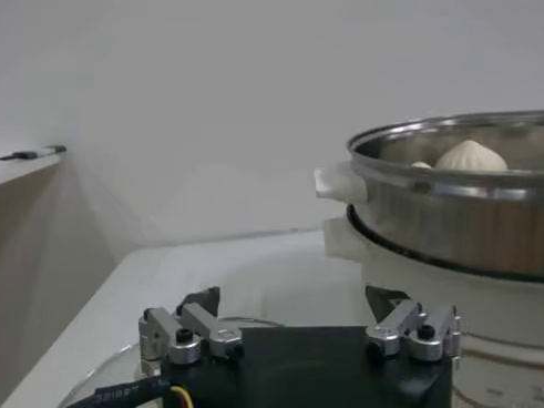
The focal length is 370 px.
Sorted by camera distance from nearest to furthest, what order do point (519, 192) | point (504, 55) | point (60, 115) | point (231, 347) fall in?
1. point (231, 347)
2. point (519, 192)
3. point (504, 55)
4. point (60, 115)

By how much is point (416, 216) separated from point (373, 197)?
0.153 feet

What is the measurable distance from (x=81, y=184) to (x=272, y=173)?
1.221 feet

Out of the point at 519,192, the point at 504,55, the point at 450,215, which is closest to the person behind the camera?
the point at 519,192

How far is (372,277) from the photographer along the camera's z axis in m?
0.332

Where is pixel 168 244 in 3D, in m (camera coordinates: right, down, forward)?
(-0.209, 0.082, 0.739)

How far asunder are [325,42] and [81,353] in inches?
23.15

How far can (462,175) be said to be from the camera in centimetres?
23.2

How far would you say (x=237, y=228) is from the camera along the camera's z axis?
2.387 ft

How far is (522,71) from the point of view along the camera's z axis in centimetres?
62.2

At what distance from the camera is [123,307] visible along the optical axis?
0.538 meters

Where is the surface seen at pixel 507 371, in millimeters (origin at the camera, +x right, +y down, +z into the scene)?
(170, 121, 258)

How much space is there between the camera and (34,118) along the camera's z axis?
0.672m

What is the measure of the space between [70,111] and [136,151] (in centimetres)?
13.6

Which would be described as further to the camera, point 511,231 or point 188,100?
point 188,100

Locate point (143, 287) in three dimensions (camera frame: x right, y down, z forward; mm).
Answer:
(-206, 134, 583)

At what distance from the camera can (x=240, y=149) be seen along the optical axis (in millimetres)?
679

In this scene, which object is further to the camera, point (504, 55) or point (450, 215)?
point (504, 55)

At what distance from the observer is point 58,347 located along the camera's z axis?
1.533ft

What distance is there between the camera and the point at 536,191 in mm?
213

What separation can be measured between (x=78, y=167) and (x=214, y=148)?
26.8cm

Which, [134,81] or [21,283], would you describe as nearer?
[134,81]

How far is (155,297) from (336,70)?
0.477 meters
